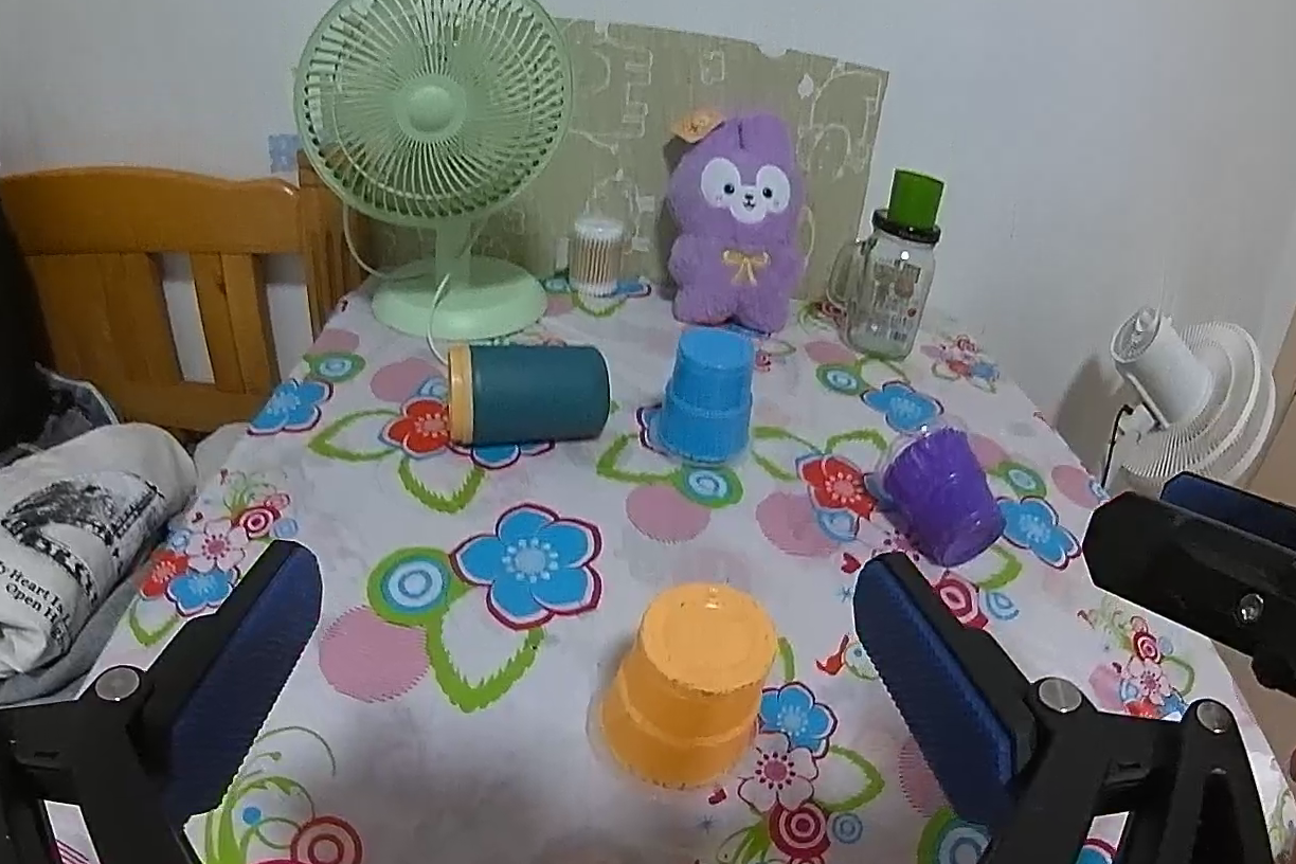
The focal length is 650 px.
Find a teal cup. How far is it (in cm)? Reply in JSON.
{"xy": [531, 393], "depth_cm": 43.6}
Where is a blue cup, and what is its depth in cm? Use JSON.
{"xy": [707, 396], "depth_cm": 42.6}
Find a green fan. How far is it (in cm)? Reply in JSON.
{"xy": [435, 142], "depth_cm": 46.1}
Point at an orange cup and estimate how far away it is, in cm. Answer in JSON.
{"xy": [689, 687], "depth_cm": 20.7}
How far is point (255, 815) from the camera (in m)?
0.201
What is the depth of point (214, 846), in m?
0.182
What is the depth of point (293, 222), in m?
0.667
